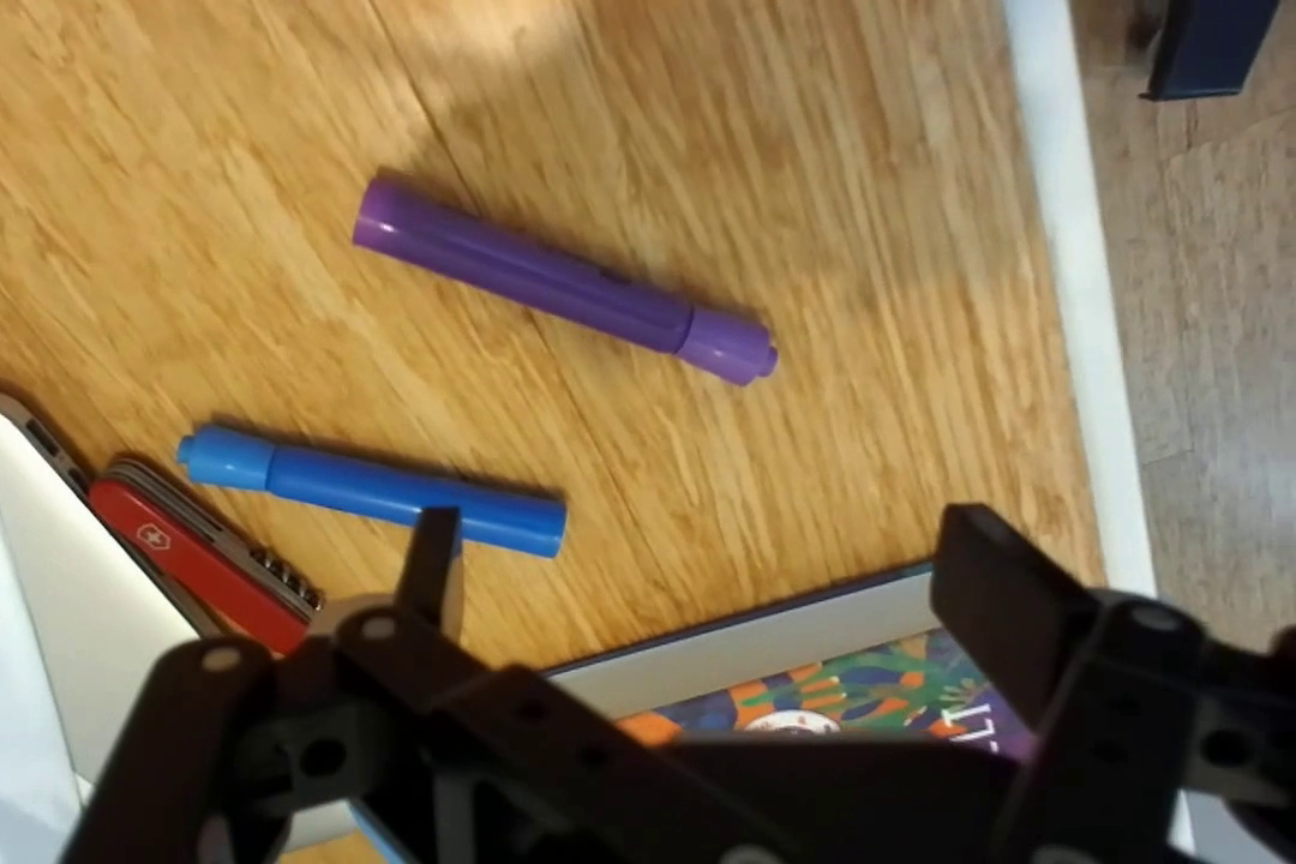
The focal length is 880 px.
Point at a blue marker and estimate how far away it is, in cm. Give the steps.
Position in the image: (372, 490)
Opposite edges: (179, 447), (564, 530)
Apparent size = √((564 − 179)² + (530 − 447)²) = 394 px
Real size ≈ 12.4 cm
Depth = focal length × real size ÷ apparent size = 880 × 12.4 ÷ 394 = 27.7 cm
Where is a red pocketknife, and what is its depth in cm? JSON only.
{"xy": [198, 564], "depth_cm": 28.3}
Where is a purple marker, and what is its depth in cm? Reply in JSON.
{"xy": [564, 282], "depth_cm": 24.2}
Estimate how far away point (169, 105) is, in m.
0.237
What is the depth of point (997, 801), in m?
0.086
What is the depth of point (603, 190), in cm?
24.4
